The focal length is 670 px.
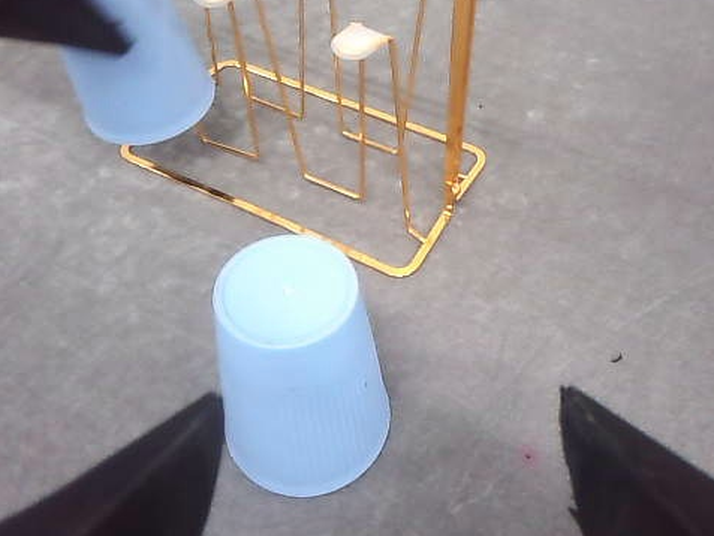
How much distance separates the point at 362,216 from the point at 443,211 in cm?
5.2

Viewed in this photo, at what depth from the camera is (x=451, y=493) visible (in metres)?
0.32

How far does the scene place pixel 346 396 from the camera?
0.934 ft

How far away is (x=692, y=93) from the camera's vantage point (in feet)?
1.65

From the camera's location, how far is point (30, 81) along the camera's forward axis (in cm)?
53.1

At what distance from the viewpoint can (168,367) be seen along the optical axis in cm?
37.0

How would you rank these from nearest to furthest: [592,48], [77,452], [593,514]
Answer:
[593,514], [77,452], [592,48]

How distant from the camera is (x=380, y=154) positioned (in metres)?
0.47

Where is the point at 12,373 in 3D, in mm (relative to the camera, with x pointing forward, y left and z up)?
(371, 181, -55)

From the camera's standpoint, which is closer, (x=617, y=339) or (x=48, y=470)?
(x=48, y=470)

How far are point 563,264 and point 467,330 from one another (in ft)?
0.26

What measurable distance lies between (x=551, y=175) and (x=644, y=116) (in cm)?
10.1

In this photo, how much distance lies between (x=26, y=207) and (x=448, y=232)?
0.27 meters

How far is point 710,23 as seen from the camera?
0.56 meters

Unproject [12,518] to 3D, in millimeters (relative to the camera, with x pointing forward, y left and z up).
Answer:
(84, 41, -30)

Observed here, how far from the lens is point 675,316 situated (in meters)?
0.38

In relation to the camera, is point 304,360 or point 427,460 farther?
point 427,460

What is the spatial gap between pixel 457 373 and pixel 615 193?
0.581 feet

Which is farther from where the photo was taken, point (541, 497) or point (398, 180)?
point (398, 180)

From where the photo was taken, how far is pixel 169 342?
37.9cm

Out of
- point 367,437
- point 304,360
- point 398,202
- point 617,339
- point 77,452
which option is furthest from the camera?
point 398,202

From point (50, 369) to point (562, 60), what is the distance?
1.400ft

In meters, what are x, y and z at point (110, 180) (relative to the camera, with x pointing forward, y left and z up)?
(0.461, 0.164, 0.059)
